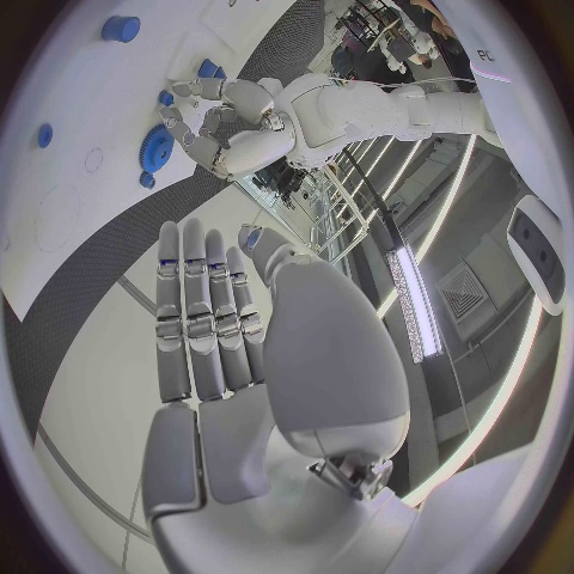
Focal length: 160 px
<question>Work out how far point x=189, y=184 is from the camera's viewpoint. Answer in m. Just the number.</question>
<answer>0.338</answer>
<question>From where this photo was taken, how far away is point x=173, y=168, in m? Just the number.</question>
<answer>0.235</answer>
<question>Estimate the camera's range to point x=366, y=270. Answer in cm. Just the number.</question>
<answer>206.5</answer>
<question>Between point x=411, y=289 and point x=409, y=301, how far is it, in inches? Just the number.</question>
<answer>1.5</answer>
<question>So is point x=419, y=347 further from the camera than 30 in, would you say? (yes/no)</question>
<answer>no</answer>
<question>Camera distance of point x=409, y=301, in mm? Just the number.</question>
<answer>470</answer>
